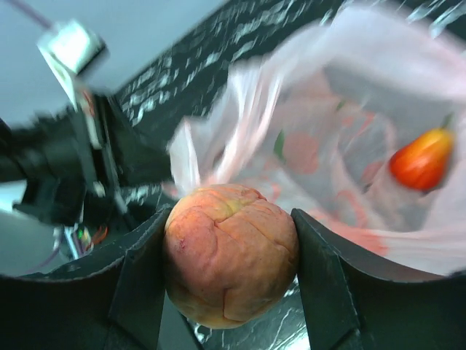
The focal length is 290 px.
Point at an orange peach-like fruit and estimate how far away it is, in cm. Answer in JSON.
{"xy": [231, 255], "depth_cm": 10.6}
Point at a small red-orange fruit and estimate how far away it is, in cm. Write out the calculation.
Location: (421, 162)
Edges: (416, 139), (442, 178)
Apparent span = sqrt((442 - 416)^2 + (178 - 139)^2) = 47 px
Real span ≈ 6.1 cm
Depth = focal length * real span / apparent span = 290 * 6.1 / 47 = 37.6 cm
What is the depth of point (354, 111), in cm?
44.3
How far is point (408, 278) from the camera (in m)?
0.060
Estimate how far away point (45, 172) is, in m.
0.273
